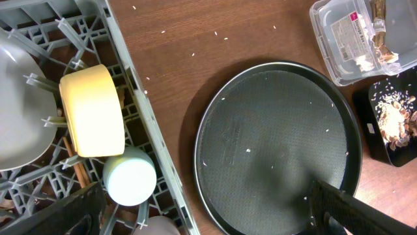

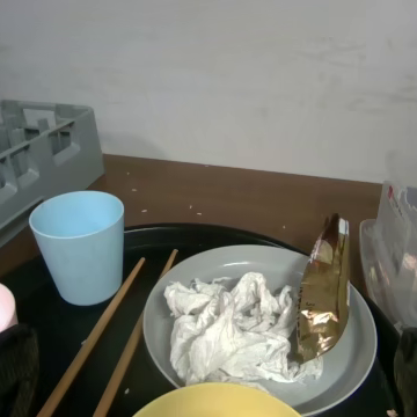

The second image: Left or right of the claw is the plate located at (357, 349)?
right
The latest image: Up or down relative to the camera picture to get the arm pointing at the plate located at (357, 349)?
down
